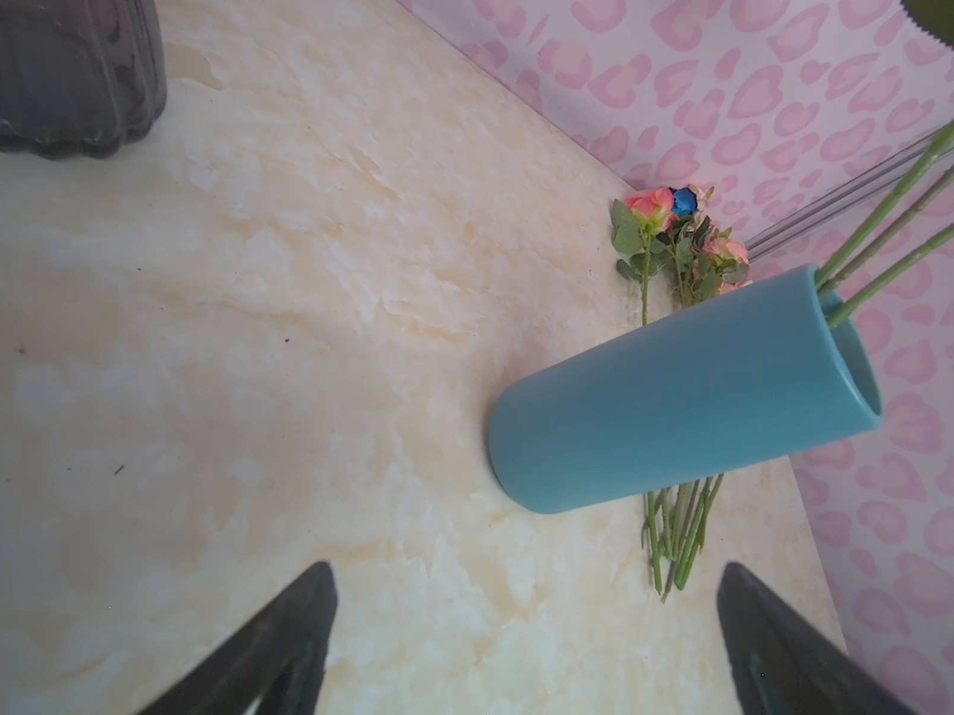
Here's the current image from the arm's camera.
Question: Where is the blue vase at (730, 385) left-right relative to the gripper fingers, and how far? Roughly is fine.
Answer: 94 mm right, roughly.

Question: Along the tool's pointing axis, how far past the tip is the blue vase? Roughly is fine.
Answer: The blue vase is 90 mm ahead.

